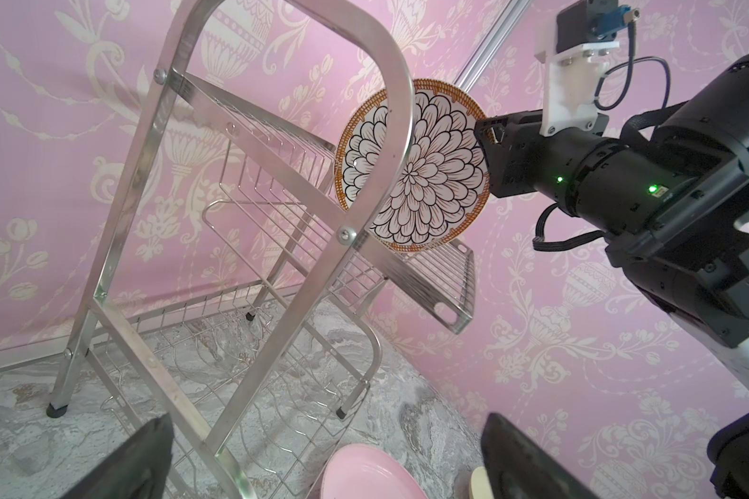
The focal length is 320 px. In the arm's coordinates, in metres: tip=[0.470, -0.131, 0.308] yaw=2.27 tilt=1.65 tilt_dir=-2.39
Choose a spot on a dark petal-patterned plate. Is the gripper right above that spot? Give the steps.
Dark petal-patterned plate: at (417, 167)
Where the gripper would land: below the picture
Offset right in the picture ~ 0.095 m
Offset up in the picture ~ 0.365 m
Picture right, in the arm's axes = (cos(yaw), sin(yaw)) = (cos(2.27), sin(2.27)) = (-0.644, 0.765)
Picture up, in the arm's axes = (-sin(yaw), cos(yaw)) = (-0.765, -0.644)
Move = offset right * picture right + offset up * picture up = 0.095 * (-0.644, 0.765) + 0.365 * (-0.765, -0.644) = (-0.340, -0.162) m
Goal = tip + move = (0.470, -0.131) + (-0.340, -0.162) = (0.130, -0.293) m
Distance to move = sqrt((-0.340)**2 + (-0.162)**2) = 0.377 m
Lined up (within 0.02 m)? 0.377 >= 0.02, so no
